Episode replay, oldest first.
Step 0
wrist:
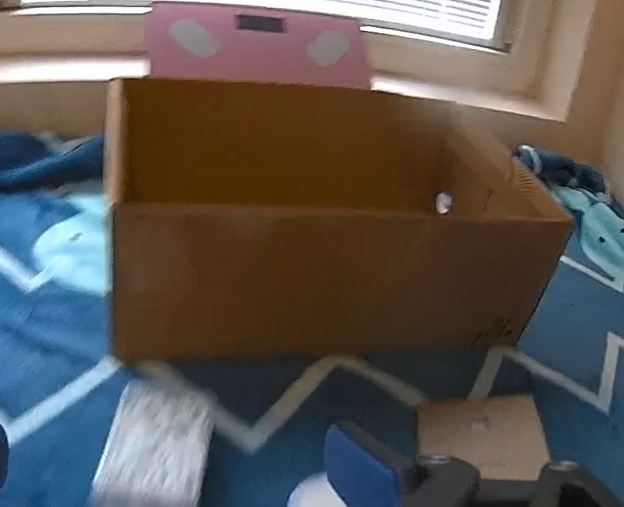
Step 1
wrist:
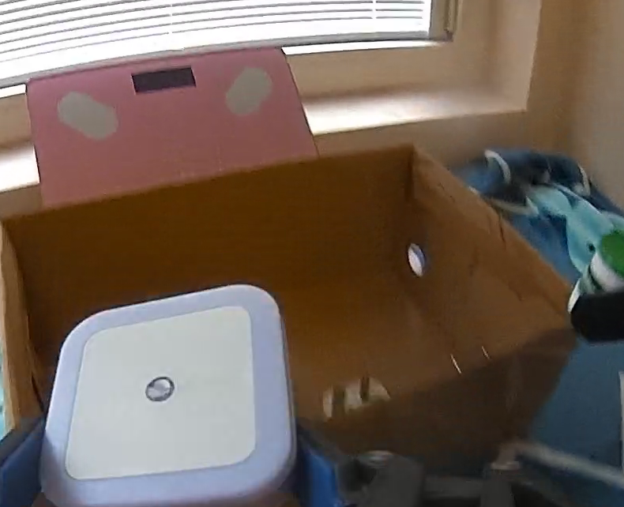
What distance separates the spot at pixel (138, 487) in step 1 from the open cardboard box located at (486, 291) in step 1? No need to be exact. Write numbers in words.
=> three hundred sixty-five millimetres
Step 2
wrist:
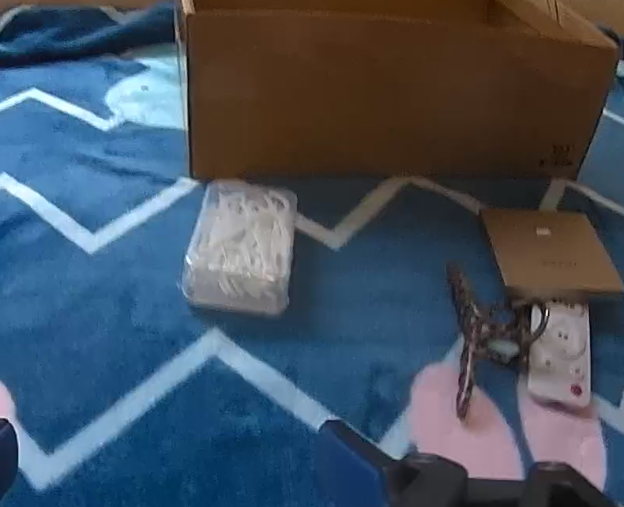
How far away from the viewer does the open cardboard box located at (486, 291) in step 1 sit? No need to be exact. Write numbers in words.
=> four hundred thirty-nine millimetres
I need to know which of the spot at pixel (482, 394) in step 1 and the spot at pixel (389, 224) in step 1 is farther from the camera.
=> the spot at pixel (389, 224) in step 1
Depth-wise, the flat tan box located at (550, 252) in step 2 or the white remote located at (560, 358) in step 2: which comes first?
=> the white remote
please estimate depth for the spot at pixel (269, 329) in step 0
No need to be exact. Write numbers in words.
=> three hundred ninety-nine millimetres
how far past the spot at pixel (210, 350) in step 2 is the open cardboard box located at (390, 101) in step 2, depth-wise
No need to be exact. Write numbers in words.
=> ninety-nine millimetres
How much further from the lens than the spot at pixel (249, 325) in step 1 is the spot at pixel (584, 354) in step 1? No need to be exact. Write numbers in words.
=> three hundred fifty millimetres
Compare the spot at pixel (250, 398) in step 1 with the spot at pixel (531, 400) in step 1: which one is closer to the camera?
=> the spot at pixel (250, 398) in step 1
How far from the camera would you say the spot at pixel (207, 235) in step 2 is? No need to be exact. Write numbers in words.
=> three hundred twenty-four millimetres
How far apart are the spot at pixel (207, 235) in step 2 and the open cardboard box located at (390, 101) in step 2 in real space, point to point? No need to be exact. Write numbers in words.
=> one hundred sixty-six millimetres
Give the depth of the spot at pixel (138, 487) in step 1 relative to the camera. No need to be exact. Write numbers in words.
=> one hundred seventeen millimetres
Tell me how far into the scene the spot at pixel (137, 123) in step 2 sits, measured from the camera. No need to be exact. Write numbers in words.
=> four hundred seventy-one millimetres
